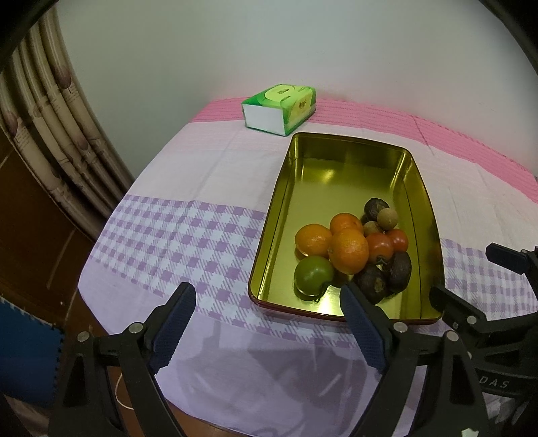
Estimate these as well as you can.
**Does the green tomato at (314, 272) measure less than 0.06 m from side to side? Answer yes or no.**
yes

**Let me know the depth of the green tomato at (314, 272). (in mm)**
173 mm

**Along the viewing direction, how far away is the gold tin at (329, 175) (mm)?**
280 mm

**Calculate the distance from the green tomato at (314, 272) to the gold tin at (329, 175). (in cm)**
16.3 cm

